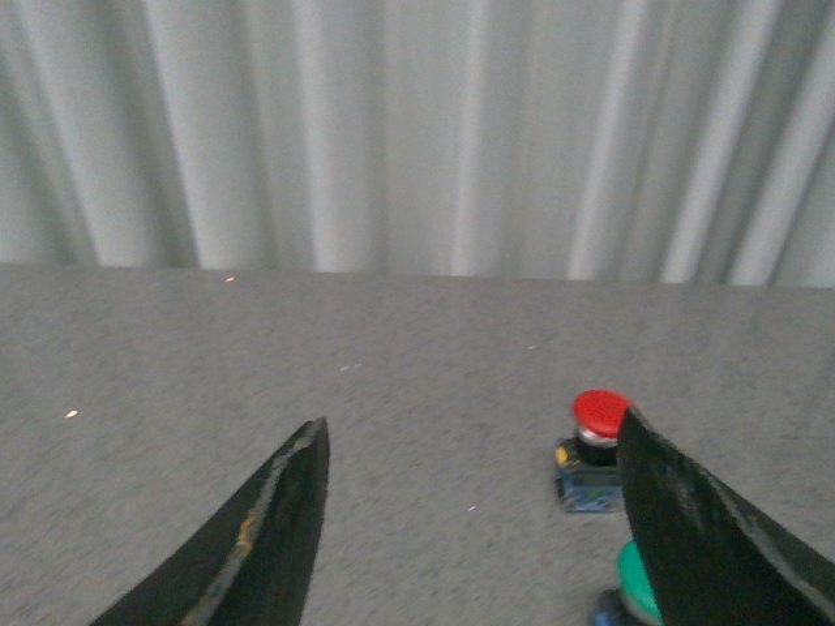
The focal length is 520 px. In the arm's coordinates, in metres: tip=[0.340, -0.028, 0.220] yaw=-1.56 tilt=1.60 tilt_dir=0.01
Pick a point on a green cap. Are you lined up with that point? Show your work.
Green cap: pixel (634, 579)
Going straight down, the gripper lands: below the picture
Gap right in the picture ≈ 0.082 m
Gap up in the picture ≈ 0.053 m
Picture right, in the arm's axes = (cos(yaw), sin(yaw)) = (cos(-1.56), sin(-1.56)) = (0.011, -1.000)
Picture up, in the arm's axes = (-sin(yaw), cos(yaw)) = (1.000, 0.011)
Move = gap right · picture right + gap up · picture up = 0.082 · (0.011, -1.000) + 0.053 · (1.000, 0.011) = (0.054, -0.081) m
Target = tip + move = (0.340, -0.028) + (0.054, -0.081) = (0.394, -0.109) m
Distance to move = √(0.054² + (-0.081)²) = 0.097 m
Lined up (within 0.02 m)? 0.097 ≥ 0.02, so no
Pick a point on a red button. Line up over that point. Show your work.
Red button: pixel (594, 450)
Going straight down, the gripper lands: below the picture
Gap right in the picture ≈ 0.097 m
Gap up in the picture ≈ 0.146 m
Picture right, in the arm's axes = (cos(yaw), sin(yaw)) = (cos(-1.56), sin(-1.56)) = (0.011, -1.000)
Picture up, in the arm's axes = (-sin(yaw), cos(yaw)) = (1.000, 0.011)
Move = gap right · picture right + gap up · picture up = 0.097 · (0.011, -1.000) + 0.146 · (1.000, 0.011) = (0.147, -0.095) m
Target = tip + move = (0.340, -0.028) + (0.147, -0.095) = (0.487, -0.123) m
Distance to move = √(0.147² + (-0.095)²) = 0.175 m
Lined up before the move (within 0.02 m)? 0.175 ≥ 0.02, so no
